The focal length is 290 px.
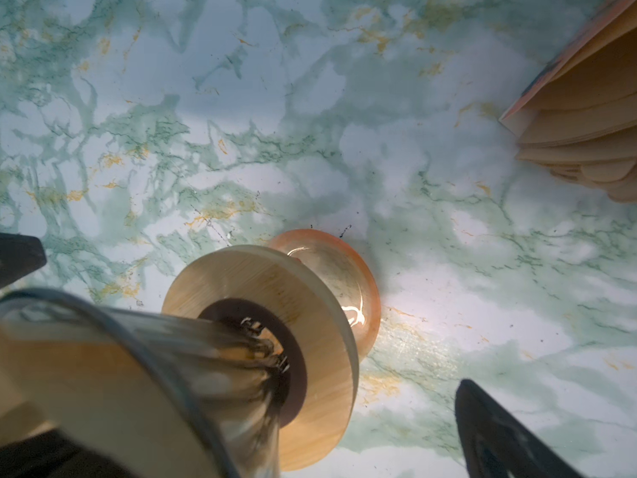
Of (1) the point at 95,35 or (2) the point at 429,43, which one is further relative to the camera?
(1) the point at 95,35

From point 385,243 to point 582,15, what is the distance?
0.495 ft

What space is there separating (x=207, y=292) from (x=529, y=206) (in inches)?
7.13

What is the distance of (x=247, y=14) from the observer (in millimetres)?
201

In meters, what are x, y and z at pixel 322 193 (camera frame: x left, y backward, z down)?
(-0.004, -0.206, -0.032)

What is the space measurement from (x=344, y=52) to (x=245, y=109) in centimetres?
8.2

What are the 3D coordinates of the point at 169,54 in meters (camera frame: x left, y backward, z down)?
(0.121, -0.228, -0.141)

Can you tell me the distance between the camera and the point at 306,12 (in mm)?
187

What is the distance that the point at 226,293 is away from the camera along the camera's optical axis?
0.412 feet

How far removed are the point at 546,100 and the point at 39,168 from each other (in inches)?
17.79

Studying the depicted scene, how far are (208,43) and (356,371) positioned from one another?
0.777ft

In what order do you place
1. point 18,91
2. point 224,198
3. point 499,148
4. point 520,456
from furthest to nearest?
point 18,91 > point 224,198 > point 499,148 > point 520,456

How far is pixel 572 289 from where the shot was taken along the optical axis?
0.167m

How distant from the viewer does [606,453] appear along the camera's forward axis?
177 mm

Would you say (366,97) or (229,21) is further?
(229,21)

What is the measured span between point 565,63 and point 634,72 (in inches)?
0.92

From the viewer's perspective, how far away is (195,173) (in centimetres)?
24.1

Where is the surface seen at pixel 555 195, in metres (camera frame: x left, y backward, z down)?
(-0.134, -0.161, -0.023)

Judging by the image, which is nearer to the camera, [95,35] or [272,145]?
[272,145]

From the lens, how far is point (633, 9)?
98mm

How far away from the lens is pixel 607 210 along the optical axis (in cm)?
15.5

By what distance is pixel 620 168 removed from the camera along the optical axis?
0.122 m

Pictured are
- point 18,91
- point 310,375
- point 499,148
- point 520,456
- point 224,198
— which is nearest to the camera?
point 520,456
